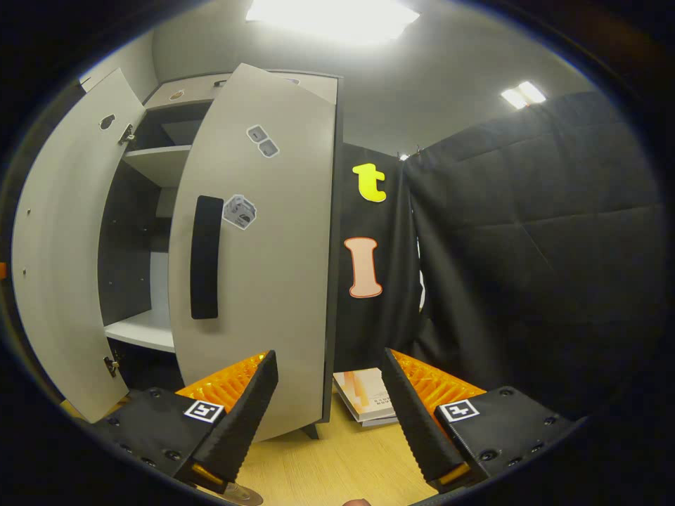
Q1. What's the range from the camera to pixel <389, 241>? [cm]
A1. 105.8 cm or so.

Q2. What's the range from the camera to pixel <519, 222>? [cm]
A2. 59.9 cm or so.

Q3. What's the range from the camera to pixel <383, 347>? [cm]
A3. 95.2 cm or so.

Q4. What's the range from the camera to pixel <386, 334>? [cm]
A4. 96.5 cm or so.

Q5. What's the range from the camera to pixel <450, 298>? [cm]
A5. 86.2 cm or so.

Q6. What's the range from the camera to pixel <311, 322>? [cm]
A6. 35.6 cm or so.

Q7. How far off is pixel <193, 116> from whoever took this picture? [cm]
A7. Its depth is about 39.7 cm.

